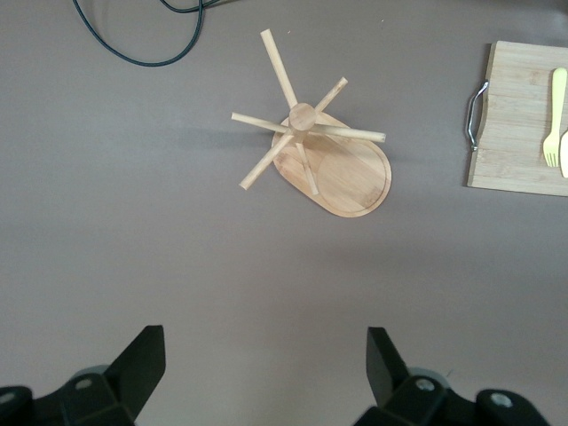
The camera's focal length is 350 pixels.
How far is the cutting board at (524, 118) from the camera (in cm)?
57.1
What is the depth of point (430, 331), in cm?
64.5
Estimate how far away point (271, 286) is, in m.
0.630
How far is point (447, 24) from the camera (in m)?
0.567
